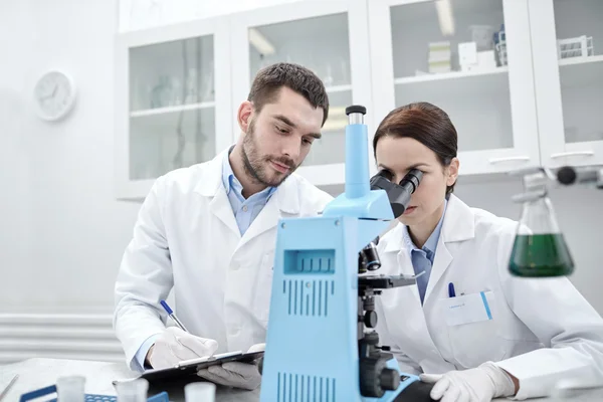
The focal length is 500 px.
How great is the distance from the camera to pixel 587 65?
6.76 feet

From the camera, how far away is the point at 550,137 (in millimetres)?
1989

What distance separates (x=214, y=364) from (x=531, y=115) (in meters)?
1.65

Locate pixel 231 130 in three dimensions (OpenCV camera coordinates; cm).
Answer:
(-34, -34, 239)

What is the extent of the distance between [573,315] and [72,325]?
242cm

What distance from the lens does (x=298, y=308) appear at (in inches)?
30.5

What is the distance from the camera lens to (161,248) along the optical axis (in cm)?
165

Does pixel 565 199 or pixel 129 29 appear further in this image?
pixel 129 29

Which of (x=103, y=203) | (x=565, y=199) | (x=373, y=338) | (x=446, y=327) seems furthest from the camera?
(x=103, y=203)

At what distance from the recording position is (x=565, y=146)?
1.97 metres

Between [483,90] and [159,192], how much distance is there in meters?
1.45

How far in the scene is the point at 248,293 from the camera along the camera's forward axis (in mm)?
1510

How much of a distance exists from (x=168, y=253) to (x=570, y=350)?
120cm

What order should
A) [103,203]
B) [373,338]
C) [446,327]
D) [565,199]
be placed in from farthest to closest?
[103,203], [565,199], [446,327], [373,338]

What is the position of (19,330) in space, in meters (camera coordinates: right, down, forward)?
(-1.52, 0.70, 2.67)

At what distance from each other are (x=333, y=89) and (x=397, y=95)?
311mm

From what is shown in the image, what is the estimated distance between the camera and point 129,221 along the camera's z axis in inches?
114

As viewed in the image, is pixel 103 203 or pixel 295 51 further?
pixel 103 203

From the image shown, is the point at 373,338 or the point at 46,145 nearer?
the point at 373,338

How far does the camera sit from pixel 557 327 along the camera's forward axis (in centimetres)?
113

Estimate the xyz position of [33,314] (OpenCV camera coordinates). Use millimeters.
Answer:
(-1457, 615, 2699)

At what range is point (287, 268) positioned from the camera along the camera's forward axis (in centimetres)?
81

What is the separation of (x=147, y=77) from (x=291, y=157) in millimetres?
1413
